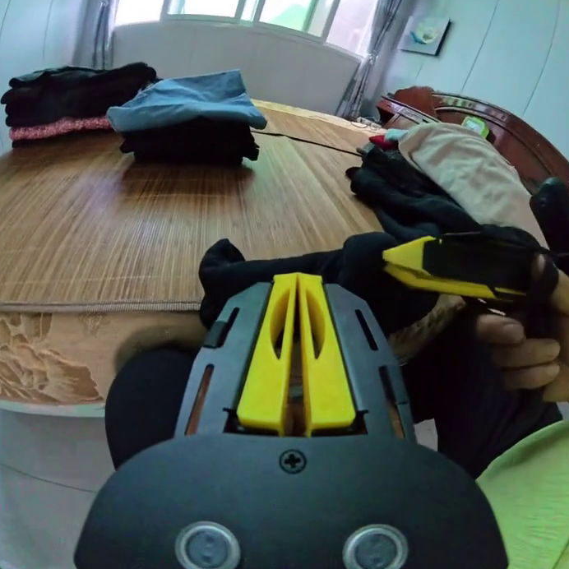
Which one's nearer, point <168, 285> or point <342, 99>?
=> point <168, 285>
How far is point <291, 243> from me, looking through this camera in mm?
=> 450
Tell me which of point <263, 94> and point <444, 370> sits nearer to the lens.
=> point <444, 370>
